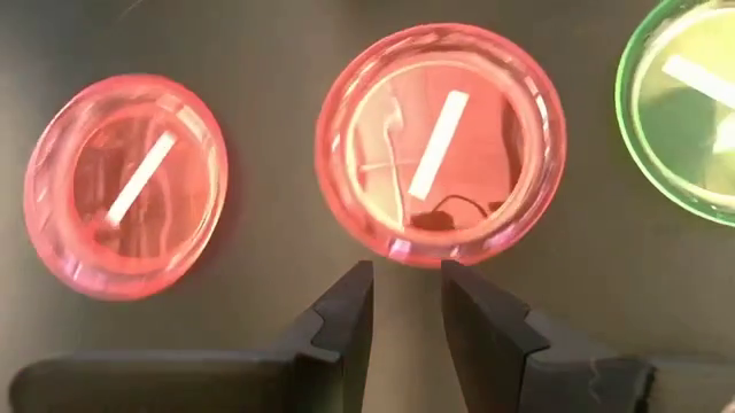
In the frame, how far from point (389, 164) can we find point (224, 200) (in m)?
0.124

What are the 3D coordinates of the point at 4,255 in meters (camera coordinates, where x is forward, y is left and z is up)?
(0.295, 0.294, -0.036)

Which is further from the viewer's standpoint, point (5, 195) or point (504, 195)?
point (5, 195)

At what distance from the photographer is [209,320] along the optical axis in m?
0.271

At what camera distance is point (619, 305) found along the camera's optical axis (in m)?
0.237

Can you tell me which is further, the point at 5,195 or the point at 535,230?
the point at 5,195

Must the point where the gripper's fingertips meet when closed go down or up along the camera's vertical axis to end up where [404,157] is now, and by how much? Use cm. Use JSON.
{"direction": "up", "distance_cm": 5.5}

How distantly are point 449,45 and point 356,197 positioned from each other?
12.3 cm

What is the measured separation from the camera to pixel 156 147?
0.923 ft

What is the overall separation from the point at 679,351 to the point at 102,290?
1.309ft

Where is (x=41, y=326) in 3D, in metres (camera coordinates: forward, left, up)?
(0.288, 0.258, -0.091)

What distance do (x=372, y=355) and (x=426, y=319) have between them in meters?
0.045

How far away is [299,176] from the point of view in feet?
0.875

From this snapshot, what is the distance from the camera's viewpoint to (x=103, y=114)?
0.287 m

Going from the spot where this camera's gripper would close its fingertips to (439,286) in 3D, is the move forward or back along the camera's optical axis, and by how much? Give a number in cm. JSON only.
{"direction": "forward", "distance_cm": 14.2}

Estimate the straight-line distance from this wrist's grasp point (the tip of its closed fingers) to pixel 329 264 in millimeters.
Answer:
158

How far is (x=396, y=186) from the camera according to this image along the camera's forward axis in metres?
0.254

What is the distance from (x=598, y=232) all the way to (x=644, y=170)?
0.047 m

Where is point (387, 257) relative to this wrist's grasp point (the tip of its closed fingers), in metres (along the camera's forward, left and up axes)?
(0.146, -0.001, -0.013)

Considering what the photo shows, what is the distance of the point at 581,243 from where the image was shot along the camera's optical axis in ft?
0.792

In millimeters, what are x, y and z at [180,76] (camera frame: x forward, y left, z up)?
(282, 145, 103)

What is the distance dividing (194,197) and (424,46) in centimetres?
19.8

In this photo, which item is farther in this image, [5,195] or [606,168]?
[5,195]

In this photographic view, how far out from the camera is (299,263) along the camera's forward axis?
264mm

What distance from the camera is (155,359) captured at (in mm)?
35
